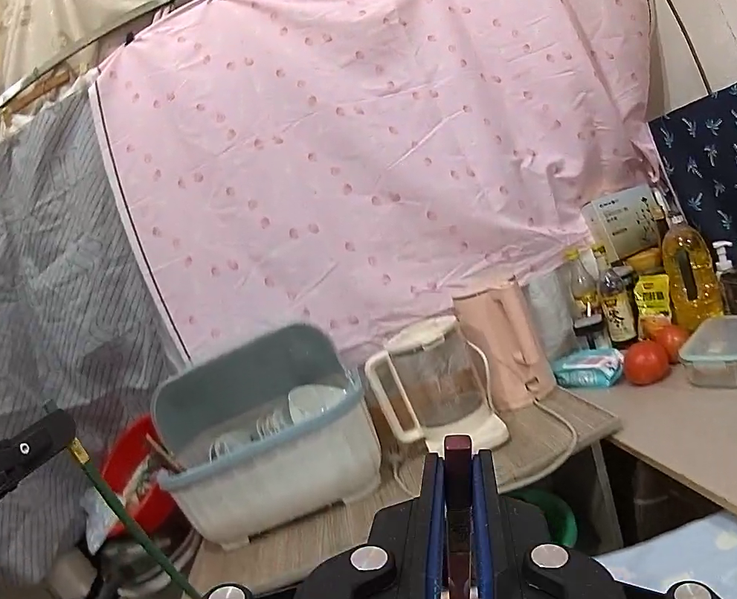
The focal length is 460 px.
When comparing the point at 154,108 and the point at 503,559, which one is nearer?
the point at 503,559

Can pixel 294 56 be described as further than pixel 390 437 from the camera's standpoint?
Yes

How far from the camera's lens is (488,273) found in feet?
3.346

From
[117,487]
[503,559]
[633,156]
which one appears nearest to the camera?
[503,559]

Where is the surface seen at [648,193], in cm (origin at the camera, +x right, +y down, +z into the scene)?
(73.6, -31.0, 105.9)

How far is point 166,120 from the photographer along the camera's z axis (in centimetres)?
90.8

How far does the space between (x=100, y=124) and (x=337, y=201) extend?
1.990ft

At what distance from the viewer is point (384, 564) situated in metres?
0.071

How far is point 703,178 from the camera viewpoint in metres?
0.906

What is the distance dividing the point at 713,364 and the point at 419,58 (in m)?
0.900

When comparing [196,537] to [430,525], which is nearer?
[430,525]

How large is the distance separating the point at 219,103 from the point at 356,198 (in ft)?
1.250

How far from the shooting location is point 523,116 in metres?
1.020

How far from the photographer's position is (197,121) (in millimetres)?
915

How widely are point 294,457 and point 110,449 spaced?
24.31 inches

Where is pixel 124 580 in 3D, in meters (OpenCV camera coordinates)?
(-0.516, 0.515, 0.694)

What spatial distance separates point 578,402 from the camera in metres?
0.752

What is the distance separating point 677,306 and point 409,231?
0.592m

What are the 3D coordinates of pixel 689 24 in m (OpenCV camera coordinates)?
(0.749, -0.743, 0.807)

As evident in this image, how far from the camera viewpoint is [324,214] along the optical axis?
0.961m

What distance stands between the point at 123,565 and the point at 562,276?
3.880 feet

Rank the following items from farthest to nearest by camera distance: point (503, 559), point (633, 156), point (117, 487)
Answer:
point (633, 156), point (117, 487), point (503, 559)

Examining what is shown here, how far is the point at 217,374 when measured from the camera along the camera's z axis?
86.8 centimetres
